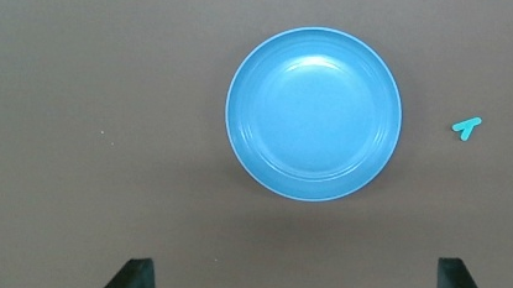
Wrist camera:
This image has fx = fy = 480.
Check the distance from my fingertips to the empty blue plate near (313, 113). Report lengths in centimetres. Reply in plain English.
39.5 centimeters from the fingertips.
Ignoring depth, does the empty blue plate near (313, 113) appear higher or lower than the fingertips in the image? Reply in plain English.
In the image, the empty blue plate near (313, 113) appears higher than the fingertips.
